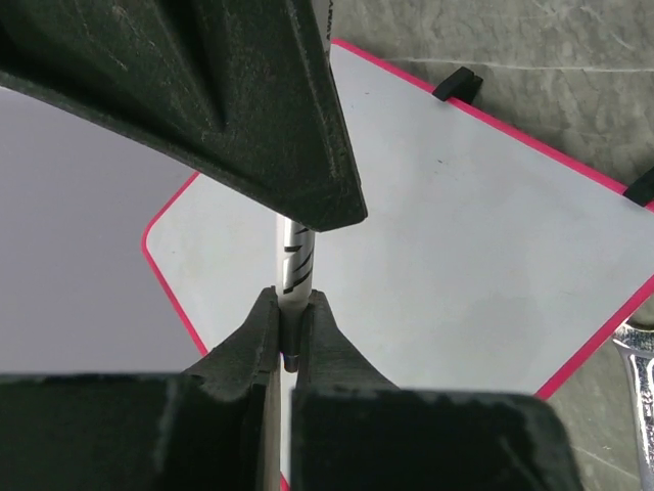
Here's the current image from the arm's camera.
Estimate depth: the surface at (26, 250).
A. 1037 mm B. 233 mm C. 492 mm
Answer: C. 492 mm
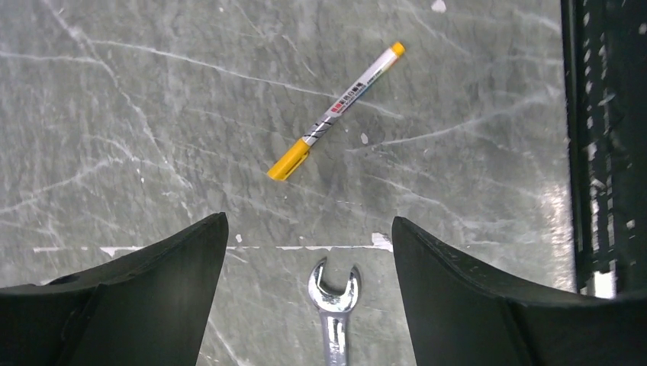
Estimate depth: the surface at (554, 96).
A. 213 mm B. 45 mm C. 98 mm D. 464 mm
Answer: A. 213 mm
